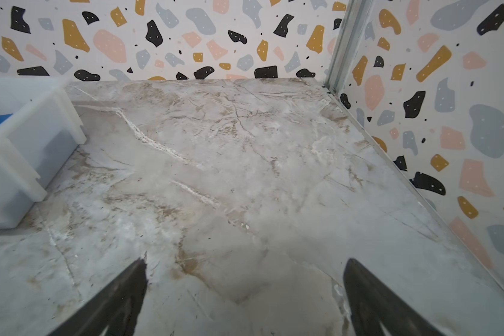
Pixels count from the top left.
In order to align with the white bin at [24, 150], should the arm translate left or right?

Left.

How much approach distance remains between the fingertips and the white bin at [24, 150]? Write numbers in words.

One hundred fifteen millimetres.

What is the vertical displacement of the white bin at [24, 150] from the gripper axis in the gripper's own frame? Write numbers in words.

Up: three millimetres.

